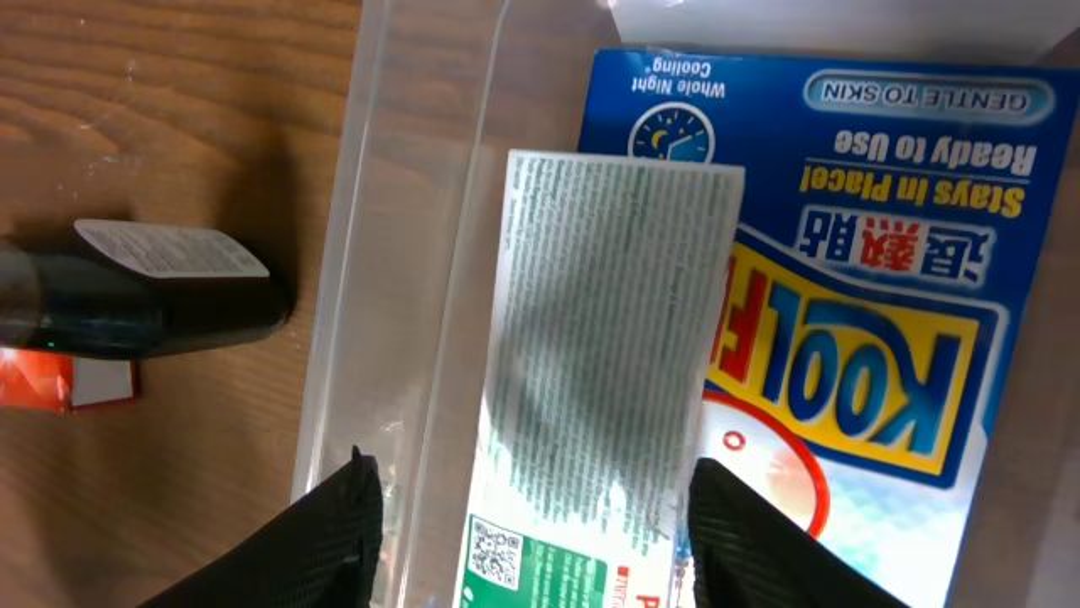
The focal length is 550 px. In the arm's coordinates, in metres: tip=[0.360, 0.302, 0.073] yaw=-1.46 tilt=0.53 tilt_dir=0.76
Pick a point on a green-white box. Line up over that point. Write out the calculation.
Green-white box: at (608, 338)
Where the gripper would land: (567, 468)
Error right in the picture ≈ 0.008 m
Error up in the picture ≈ 0.027 m
Picture right, in the arm's axes = (cos(yaw), sin(yaw)) = (cos(-1.46), sin(-1.46)) = (0.111, -0.994)
Picture up, in the arm's axes = (-sin(yaw), cos(yaw)) = (0.994, 0.111)
Move = error right × picture right + error up × picture up = 0.008 × (0.111, -0.994) + 0.027 × (0.994, 0.111) = (0.028, -0.005) m
New position = tip + move = (0.360, 0.302) + (0.028, -0.005) = (0.388, 0.297) m
Length of the move = √(0.028² + (-0.005)²) = 0.028 m
Lined up before moving (within 0.02 m)? 0.028 ≥ 0.02, so no
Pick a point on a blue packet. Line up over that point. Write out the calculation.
Blue packet: at (878, 338)
Where the gripper would land: (567, 468)
Error right in the picture ≈ 0.062 m
Error up in the picture ≈ 0.026 m
Picture right, in the arm's axes = (cos(yaw), sin(yaw)) = (cos(-1.46), sin(-1.46)) = (0.111, -0.994)
Picture up, in the arm's axes = (-sin(yaw), cos(yaw)) = (0.994, 0.111)
Move = error right × picture right + error up × picture up = 0.062 × (0.111, -0.994) + 0.026 × (0.994, 0.111) = (0.033, -0.059) m
New position = tip + move = (0.360, 0.302) + (0.033, -0.059) = (0.393, 0.243) m
Length of the move = √(0.033² + (-0.059)²) = 0.068 m
Lined up before moving (within 0.02 m)? 0.068 ≥ 0.02, so no
